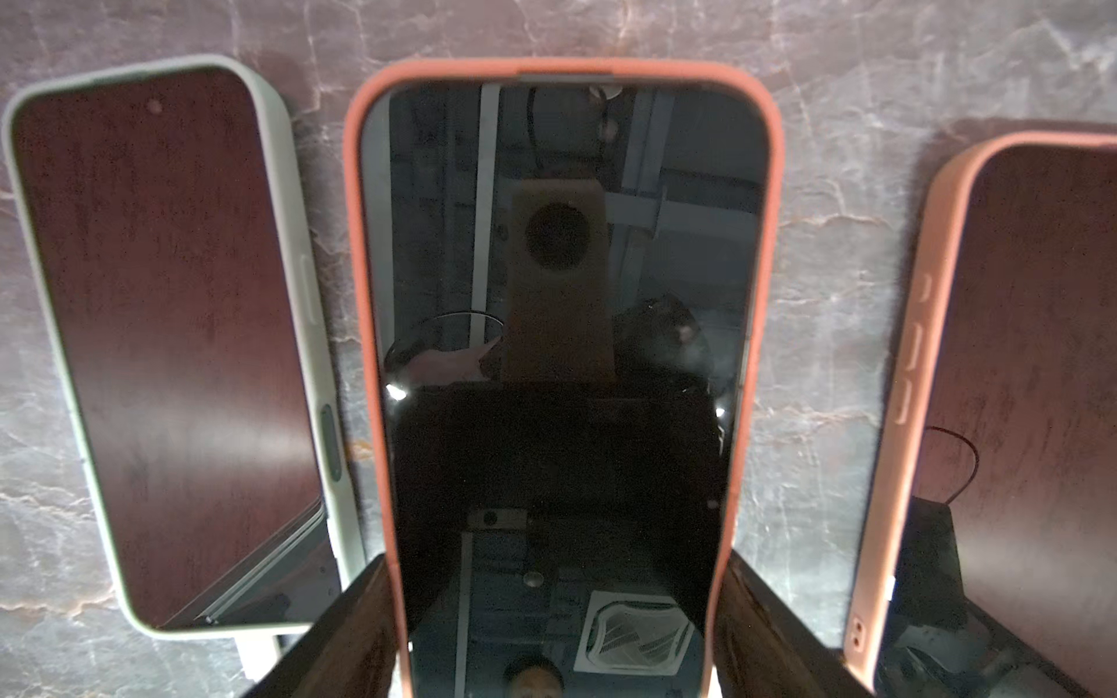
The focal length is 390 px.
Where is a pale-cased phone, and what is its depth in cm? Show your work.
Location: (169, 338)
Edges: (134, 66), (242, 660)
Size in pixels = sqrt((242 - 134)^2 + (660 - 66)^2) = 604 px
True size: about 16.6 cm
Depth = focal length * true size / size in pixels = 390 * 16.6 / 604 = 10.7 cm
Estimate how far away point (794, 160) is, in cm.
10.6
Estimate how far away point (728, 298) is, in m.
0.082
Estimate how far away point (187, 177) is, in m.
0.103
